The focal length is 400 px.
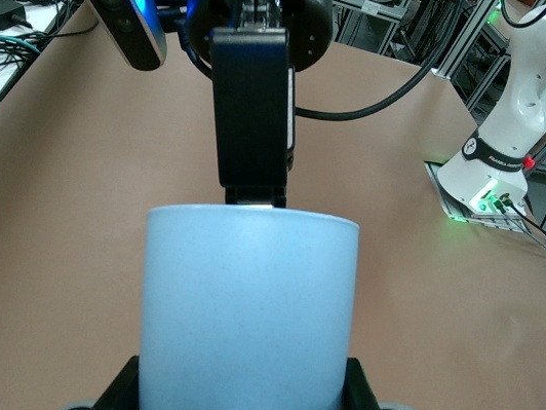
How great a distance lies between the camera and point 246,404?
0.357 feet

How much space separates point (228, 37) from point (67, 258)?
0.52m

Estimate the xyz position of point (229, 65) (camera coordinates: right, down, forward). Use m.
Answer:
(-0.015, -0.047, 0.135)

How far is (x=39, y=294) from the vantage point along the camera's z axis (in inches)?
20.02

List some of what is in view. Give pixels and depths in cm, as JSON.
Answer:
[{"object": "cup", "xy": [246, 320], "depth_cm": 11.0}]

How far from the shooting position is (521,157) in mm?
823

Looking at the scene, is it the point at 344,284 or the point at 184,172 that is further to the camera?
the point at 184,172

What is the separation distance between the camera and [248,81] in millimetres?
137

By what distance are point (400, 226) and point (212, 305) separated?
2.437ft

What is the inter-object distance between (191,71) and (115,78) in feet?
0.61

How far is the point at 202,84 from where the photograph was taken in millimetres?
966

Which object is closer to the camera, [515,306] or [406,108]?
[515,306]

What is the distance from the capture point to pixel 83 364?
1.520 feet

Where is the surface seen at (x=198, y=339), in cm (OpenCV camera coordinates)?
(-2.1, 3.8, 11.1)

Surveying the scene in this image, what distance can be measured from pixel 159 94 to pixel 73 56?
22.0 cm

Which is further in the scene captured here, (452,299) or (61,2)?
(61,2)

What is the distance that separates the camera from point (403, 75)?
1.35m

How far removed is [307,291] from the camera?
0.12 meters
